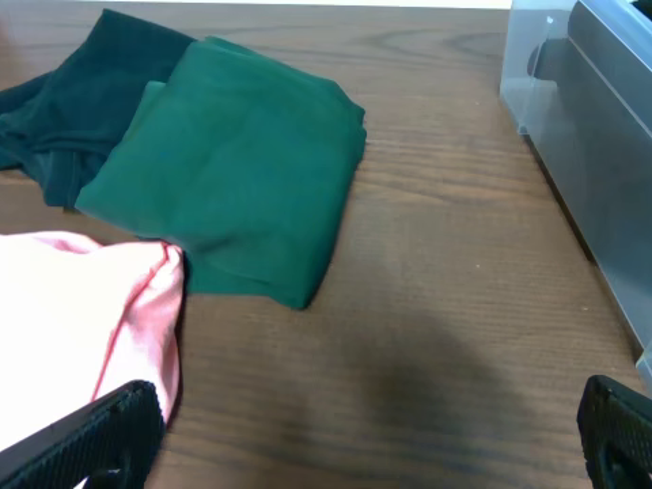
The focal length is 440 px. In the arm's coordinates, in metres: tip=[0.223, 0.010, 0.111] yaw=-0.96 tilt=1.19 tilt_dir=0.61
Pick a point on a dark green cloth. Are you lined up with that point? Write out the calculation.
Dark green cloth: pixel (224, 177)
Spot straight below the gripper: below the image
Gap right in the image: about -0.072 m
Gap up in the image: about 0.149 m
Image right, in the arm's axes = (cos(yaw), sin(yaw)) = (cos(-0.96), sin(-0.96)) = (0.574, -0.819)
Image up, in the arm's axes = (-sin(yaw), cos(yaw)) = (0.819, 0.574)
Move = gap right * image right + gap up * image up = -0.072 * (0.574, -0.819) + 0.149 * (0.819, 0.574) = (0.081, 0.144) m
Target = tip + move = (0.223, 0.010) + (0.081, 0.144) = (0.304, 0.154) m
Distance to move = sqrt(0.081^2 + 0.144^2) = 0.165 m
Lined up (within 0.02 m)? 0.165 >= 0.02, so no
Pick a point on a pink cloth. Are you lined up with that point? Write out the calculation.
Pink cloth: pixel (49, 306)
Spot straight below the gripper: below the image
Gap right in the image: about -0.140 m
Gap up in the image: about 0.075 m
Image right, in the arm's axes = (cos(yaw), sin(yaw)) = (cos(-0.96), sin(-0.96)) = (0.574, -0.819)
Image up, in the arm's axes = (-sin(yaw), cos(yaw)) = (0.819, 0.574)
Move = gap right * image right + gap up * image up = -0.140 * (0.574, -0.819) + 0.075 * (0.819, 0.574) = (-0.019, 0.158) m
Target = tip + move = (0.223, 0.010) + (-0.019, 0.158) = (0.204, 0.168) m
Distance to move = sqrt((-0.019)^2 + 0.158^2) = 0.159 m
Lined up (within 0.02 m)? 0.159 >= 0.02, so no
